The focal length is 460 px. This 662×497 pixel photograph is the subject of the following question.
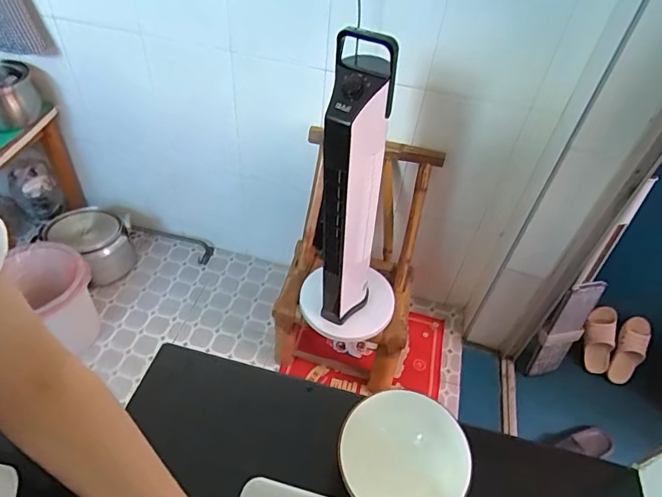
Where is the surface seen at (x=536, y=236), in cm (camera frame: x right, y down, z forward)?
(59.3, -3.5, 132.2)

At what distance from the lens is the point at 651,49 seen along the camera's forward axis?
99.7 centimetres

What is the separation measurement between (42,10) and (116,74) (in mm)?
211

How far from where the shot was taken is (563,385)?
5.047 ft

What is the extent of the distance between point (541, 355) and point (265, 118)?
109.0 centimetres

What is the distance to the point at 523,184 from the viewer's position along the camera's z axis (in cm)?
125.2

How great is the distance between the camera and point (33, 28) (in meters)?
1.155

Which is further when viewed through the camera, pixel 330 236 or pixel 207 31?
pixel 207 31

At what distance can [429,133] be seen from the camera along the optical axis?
130.7 cm

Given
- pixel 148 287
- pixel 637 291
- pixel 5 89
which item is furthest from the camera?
pixel 148 287

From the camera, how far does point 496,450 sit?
519mm

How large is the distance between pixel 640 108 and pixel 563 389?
90.8 centimetres

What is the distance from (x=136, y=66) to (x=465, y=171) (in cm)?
97.5

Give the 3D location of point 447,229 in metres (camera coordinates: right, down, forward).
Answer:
(0.371, -0.059, 1.460)

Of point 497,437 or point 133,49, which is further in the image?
point 133,49

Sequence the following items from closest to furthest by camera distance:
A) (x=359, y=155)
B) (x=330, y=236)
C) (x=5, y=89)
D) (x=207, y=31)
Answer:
(x=359, y=155), (x=330, y=236), (x=207, y=31), (x=5, y=89)

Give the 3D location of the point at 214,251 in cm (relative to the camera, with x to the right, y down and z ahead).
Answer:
(-42.7, 1.0, 167.1)

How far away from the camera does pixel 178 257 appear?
5.391 ft

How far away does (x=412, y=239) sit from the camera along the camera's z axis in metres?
1.246

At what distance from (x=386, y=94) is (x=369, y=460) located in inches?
22.41

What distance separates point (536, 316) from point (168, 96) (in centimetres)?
124.0

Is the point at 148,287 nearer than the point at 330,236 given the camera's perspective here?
No

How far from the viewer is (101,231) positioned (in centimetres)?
147.3
